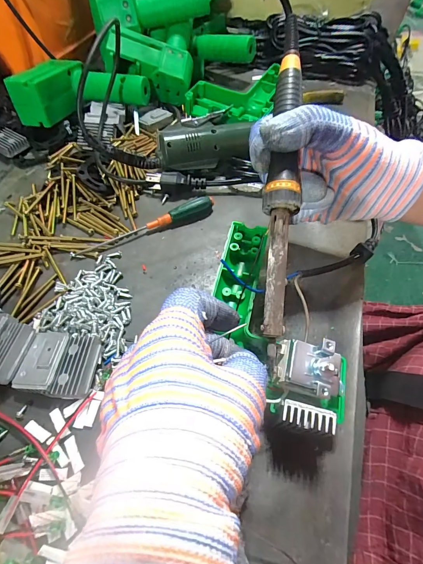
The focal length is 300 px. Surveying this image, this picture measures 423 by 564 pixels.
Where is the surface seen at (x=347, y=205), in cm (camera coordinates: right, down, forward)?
(10.7, -6.0, 24.5)

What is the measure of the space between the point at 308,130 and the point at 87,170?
26.1cm

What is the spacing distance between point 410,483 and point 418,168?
255mm

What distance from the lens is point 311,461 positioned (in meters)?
0.204

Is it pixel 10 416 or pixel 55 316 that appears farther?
pixel 55 316

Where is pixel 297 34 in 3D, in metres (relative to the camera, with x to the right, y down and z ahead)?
(0.137, -0.398, 0.508)

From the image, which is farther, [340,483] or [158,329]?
[340,483]

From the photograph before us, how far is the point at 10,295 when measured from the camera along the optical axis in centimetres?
26.9

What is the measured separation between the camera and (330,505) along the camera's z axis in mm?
191

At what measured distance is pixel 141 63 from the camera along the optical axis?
416 mm

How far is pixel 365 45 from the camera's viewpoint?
49.5cm

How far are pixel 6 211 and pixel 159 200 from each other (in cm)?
17.1

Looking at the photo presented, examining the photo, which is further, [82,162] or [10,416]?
[82,162]

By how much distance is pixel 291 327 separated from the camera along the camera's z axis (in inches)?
10.20

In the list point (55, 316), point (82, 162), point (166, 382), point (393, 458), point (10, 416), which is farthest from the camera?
point (82, 162)

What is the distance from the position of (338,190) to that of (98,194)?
25.0cm

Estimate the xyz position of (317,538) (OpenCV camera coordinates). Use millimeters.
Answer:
(65, 158, 182)

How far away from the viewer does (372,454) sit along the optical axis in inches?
11.62

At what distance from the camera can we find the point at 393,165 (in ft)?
0.711

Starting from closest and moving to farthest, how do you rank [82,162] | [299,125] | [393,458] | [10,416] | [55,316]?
[299,125] → [10,416] → [55,316] → [393,458] → [82,162]

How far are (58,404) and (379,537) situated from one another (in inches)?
12.25

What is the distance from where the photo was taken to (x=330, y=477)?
0.653 feet

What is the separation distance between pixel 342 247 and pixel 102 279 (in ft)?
0.786
